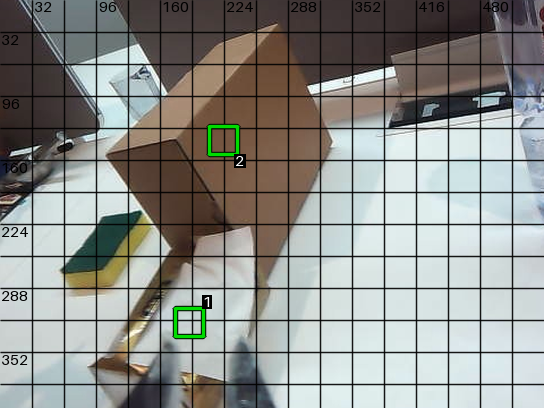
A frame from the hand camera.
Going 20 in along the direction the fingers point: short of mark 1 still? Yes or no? No
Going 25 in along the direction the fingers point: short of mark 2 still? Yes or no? No
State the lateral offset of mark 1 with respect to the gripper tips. Left: 1.9 in
